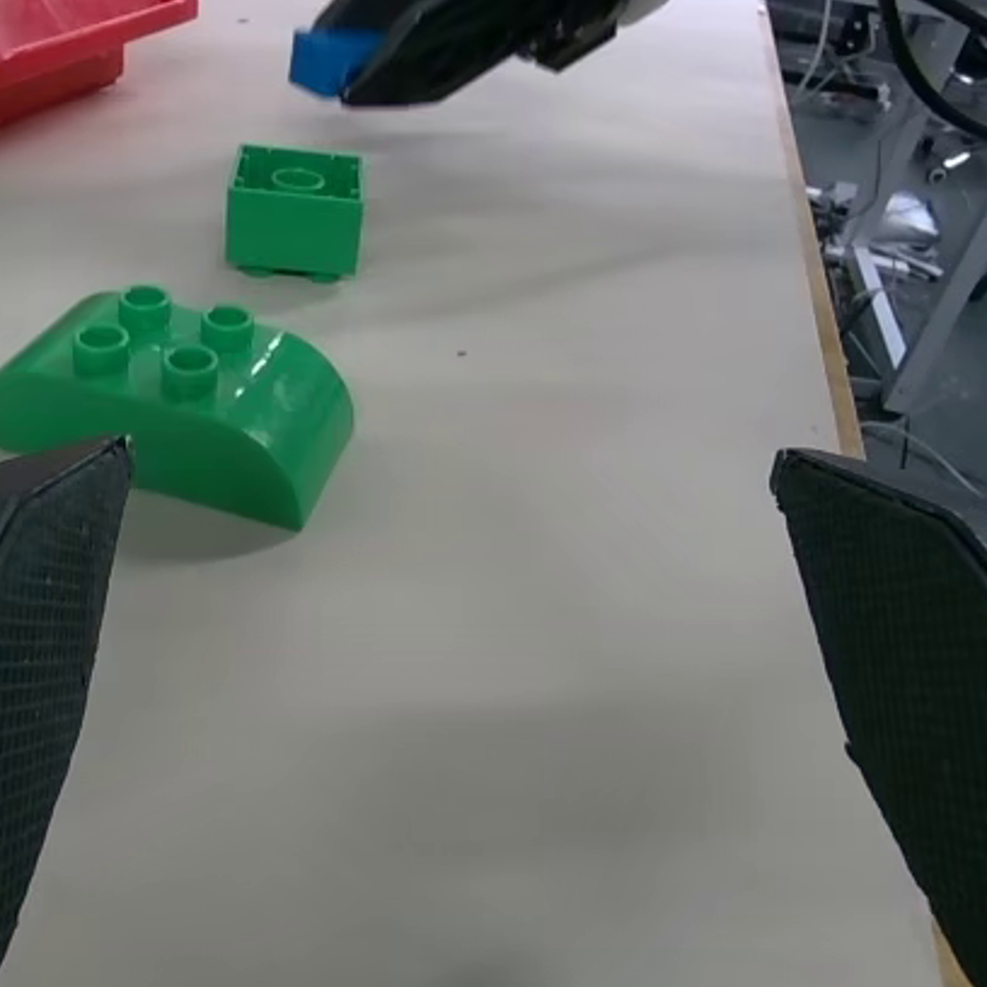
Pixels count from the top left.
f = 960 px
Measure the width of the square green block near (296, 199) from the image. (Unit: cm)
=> 3.1 centimeters
